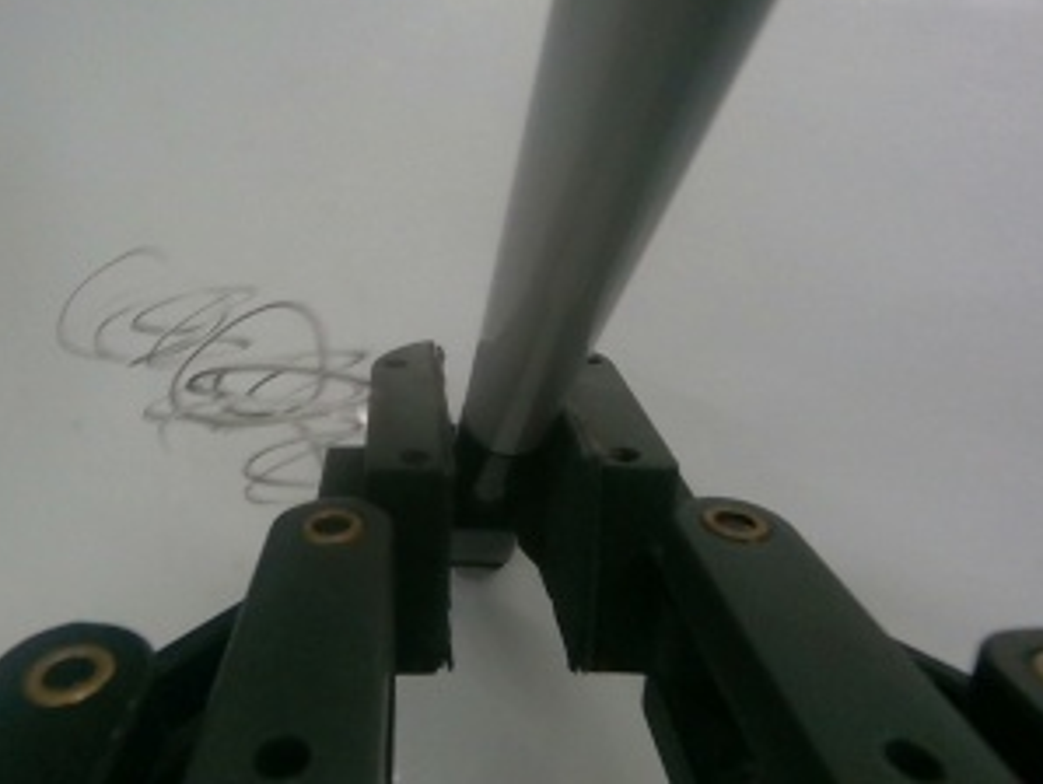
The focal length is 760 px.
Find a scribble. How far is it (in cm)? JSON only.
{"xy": [257, 372], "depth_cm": 15.1}
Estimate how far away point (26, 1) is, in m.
0.24
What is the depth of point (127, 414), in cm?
15.8
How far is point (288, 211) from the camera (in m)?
0.17
